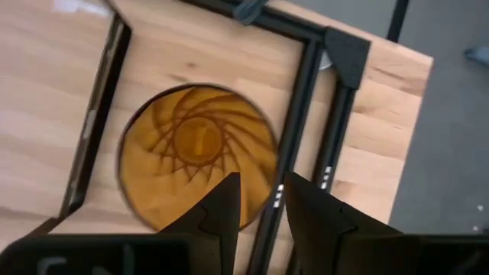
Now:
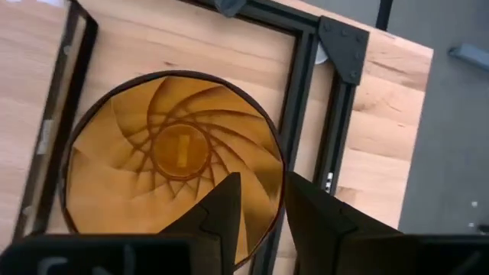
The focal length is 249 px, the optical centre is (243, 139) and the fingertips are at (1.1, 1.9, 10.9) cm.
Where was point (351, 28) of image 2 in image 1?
[354, 38]
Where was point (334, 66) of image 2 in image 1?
[337, 72]
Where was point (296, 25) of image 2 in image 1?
[304, 33]
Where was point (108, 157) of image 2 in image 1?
[143, 142]
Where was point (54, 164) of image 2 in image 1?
[93, 147]
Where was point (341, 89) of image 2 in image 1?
[342, 93]
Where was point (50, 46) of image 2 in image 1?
[96, 50]
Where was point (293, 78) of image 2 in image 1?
[299, 80]
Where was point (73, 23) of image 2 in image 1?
[115, 30]
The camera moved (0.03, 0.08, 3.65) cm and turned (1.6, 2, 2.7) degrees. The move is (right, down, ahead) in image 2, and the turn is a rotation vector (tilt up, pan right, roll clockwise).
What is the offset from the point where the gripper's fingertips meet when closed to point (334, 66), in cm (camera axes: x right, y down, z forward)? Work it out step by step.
In image 1: (337, 72)
Lens distortion: small, but there's too little parallax to triangulate reliably
Depth ≈ 26.6 cm
Right of the camera = (x − centre x) × depth ÷ focal length = (334 − 243) × 26.6 ÷ 249 = 9.7 cm
Down from the camera = (y − centre y) × depth ÷ focal length = (66 − 139) × 26.6 ÷ 249 = -7.8 cm
From the fingertips = (right, down, depth) − fingertips = (9.7, -7.8, 26.6) − (1.1, 1.9, 10.9) = (8.6, -9.7, 15.7) cm
Between the fingers? no
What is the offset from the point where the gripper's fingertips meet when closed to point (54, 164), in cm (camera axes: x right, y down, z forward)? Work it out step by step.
In image 1: (93, 147)
Lens distortion: small
Without the rotation = (93, 147) rotated by (-1.6, -2, -2.7) degrees = (81, 162)
Disparity in x = 81 − 54 = 27 px
Pixels from centre = 81 − 243 = -162 px
Depth = (focal length × move right − pixels from centre × move ahead) ÷ disparity = (249 × 0.03 − (-162) × 3.65) ÷ 27 = (7.47 − (-591.3)) ÷ 27 = 598.77 ÷ 27 = 22.2 cm
Right of the camera ≈ -17.1 cm
Down from the camera ≈ 2.3 cm
From the fingertips = (right, down, depth) − fingertips = (-17.1, 2.3, 22.2) − (1.1, 1.9, 10.9) = (-18.2, 0.4, 11.3) cm
Between the fingers? no
